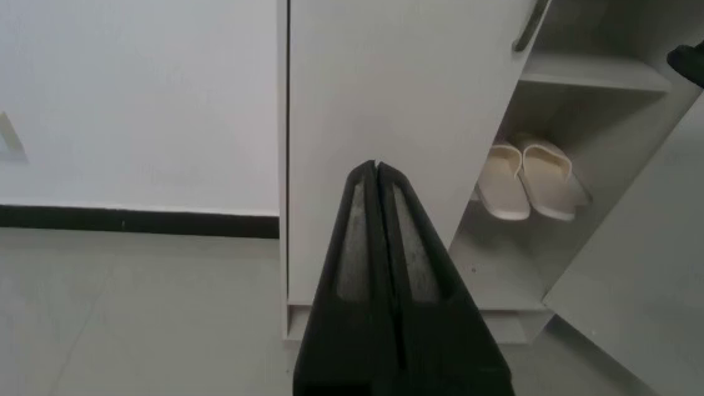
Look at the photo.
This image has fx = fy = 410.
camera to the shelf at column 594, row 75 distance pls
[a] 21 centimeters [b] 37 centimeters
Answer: [b]
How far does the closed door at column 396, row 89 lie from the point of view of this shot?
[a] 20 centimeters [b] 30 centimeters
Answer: [b]
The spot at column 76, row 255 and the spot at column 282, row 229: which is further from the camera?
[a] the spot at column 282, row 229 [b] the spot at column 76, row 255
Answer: [b]
